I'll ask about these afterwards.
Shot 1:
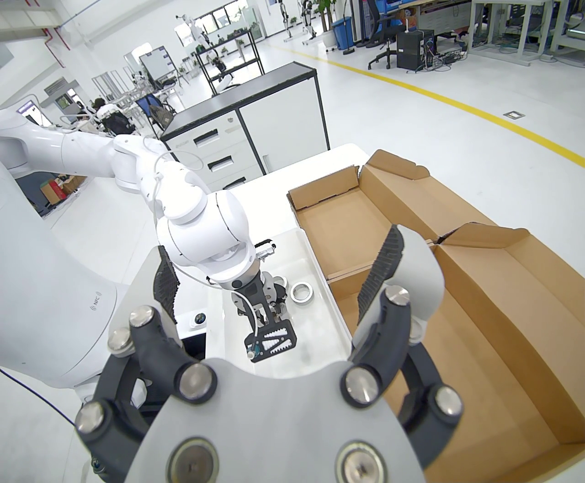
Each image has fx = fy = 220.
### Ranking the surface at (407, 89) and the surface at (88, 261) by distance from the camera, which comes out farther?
surface at (407, 89)

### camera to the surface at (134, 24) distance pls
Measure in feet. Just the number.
15.7

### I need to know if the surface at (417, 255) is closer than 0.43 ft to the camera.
Yes

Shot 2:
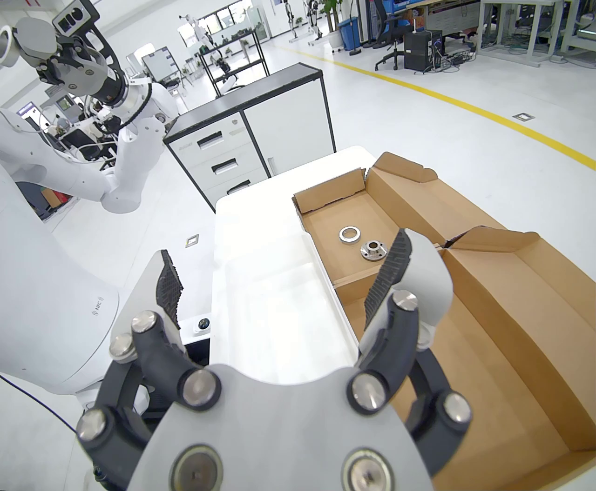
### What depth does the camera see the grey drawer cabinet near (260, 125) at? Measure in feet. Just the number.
3.2

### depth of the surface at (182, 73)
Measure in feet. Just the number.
17.2

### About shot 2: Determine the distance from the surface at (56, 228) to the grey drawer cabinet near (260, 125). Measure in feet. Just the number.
13.0

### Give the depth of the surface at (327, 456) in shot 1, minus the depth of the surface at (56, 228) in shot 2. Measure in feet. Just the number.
-10.3

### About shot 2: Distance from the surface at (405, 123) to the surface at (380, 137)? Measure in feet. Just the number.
1.0

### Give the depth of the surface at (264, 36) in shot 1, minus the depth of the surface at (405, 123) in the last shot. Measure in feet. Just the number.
11.1

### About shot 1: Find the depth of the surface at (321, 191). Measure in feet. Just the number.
2.1

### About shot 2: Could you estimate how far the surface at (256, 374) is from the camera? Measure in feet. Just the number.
1.3

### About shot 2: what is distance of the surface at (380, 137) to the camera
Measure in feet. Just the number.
7.0

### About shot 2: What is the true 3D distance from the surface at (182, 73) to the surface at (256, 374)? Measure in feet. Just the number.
22.4

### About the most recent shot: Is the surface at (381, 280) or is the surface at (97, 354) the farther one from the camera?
surface at (97, 354)

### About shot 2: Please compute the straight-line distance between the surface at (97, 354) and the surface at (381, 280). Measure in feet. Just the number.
1.7

